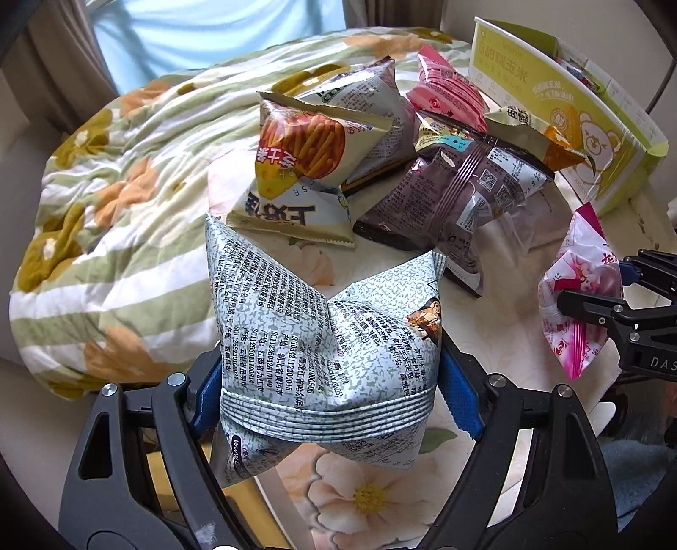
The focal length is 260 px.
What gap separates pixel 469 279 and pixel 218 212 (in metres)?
0.23

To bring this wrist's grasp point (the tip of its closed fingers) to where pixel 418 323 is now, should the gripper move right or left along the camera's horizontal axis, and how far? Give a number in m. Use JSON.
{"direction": "right", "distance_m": 0.030}

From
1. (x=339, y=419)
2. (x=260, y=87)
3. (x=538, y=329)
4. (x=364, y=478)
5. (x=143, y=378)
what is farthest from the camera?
(x=260, y=87)

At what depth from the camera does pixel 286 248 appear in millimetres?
213

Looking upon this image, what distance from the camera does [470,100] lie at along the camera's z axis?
0.18m

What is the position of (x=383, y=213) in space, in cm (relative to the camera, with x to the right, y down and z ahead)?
(3.3, -3.4, 18.4)

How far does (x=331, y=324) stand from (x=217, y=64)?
47.29 inches

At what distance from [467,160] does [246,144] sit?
0.55m

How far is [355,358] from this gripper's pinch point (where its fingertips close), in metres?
0.06

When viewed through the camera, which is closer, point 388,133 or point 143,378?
point 388,133

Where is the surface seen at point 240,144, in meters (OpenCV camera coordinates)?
(-0.234, -0.278, 0.547)

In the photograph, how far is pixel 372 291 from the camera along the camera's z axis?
4.29 inches

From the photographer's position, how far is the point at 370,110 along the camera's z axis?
0.600 ft

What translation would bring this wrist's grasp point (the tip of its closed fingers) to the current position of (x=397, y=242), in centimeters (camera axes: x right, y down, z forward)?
(4.7, -4.9, 6.8)

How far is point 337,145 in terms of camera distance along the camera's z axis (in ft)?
0.58

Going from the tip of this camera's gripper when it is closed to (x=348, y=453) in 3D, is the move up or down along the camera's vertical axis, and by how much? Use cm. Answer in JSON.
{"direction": "down", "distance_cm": 3.7}

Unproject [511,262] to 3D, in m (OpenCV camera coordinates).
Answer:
(0.152, 0.002, 0.191)

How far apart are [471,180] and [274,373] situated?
0.14m

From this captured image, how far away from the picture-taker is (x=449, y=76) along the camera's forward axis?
0.631 feet

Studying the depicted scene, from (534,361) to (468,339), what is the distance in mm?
69

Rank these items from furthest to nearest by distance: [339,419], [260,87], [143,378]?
[260,87]
[143,378]
[339,419]

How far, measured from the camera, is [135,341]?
402 millimetres

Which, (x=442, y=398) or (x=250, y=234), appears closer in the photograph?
(x=442, y=398)

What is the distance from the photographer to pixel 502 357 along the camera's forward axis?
0.529 feet

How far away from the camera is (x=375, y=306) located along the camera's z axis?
0.332 ft

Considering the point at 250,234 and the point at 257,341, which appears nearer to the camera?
the point at 257,341

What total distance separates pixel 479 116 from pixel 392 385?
0.24 meters
